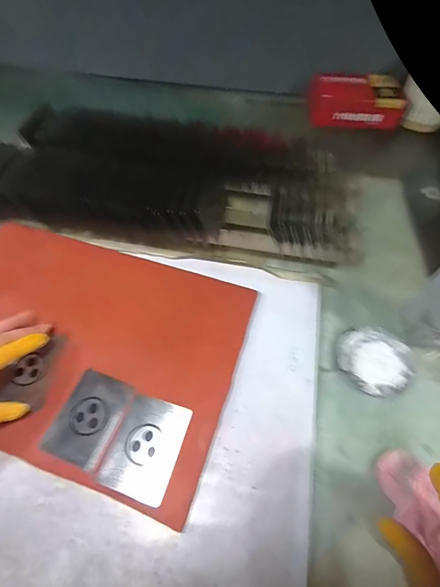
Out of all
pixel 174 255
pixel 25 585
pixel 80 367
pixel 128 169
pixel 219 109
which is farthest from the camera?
pixel 219 109

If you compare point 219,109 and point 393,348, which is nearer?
point 393,348

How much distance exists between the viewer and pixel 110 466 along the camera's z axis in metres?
0.308

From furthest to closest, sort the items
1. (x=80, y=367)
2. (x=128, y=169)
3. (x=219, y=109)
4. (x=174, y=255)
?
1. (x=219, y=109)
2. (x=174, y=255)
3. (x=128, y=169)
4. (x=80, y=367)

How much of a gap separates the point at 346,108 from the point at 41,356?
64.7cm

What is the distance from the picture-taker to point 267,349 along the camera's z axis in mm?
379

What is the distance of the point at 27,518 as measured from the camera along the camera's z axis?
11.63 inches

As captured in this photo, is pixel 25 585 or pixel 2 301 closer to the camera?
pixel 25 585

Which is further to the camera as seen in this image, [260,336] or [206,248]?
[206,248]

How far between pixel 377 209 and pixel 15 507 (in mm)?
584

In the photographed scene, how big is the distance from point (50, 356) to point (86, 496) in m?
0.152

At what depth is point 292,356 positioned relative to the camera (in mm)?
377

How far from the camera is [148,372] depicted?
37.1 centimetres

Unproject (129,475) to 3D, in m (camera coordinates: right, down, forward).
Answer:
(-0.085, 0.172, 0.304)

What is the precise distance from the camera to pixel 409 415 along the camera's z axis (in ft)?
1.154

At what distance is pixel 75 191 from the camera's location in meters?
0.405

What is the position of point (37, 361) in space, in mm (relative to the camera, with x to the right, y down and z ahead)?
(-207, 77, 365)

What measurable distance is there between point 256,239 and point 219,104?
1.577 ft

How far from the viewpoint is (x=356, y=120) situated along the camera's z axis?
0.615 m

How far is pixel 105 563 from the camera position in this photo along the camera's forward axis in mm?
277

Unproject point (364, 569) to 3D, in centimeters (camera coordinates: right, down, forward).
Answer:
(12.5, 23.9, 27.9)

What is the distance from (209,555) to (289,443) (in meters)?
0.119

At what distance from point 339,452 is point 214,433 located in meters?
0.128
